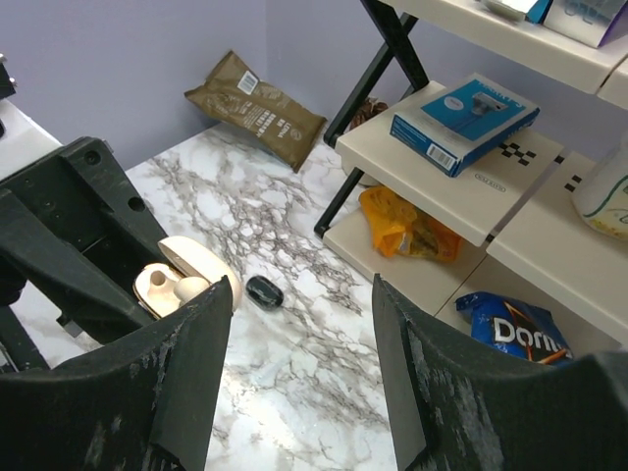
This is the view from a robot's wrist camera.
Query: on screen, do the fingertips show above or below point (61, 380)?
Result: above
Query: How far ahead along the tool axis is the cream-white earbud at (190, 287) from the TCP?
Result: 1.6 cm
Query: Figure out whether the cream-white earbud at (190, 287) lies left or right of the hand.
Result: left
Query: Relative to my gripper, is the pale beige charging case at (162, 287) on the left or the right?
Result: left
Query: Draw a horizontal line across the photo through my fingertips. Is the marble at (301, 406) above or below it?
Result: below
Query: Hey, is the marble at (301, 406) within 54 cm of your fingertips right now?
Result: yes
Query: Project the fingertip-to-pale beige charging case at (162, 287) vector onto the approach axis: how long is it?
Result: 2.6 cm
